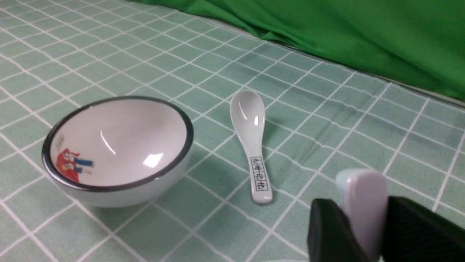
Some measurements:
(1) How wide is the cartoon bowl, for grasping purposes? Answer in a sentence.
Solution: I'd put it at 10.9 centimetres.
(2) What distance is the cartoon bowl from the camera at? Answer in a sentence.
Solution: That's 29.7 centimetres.
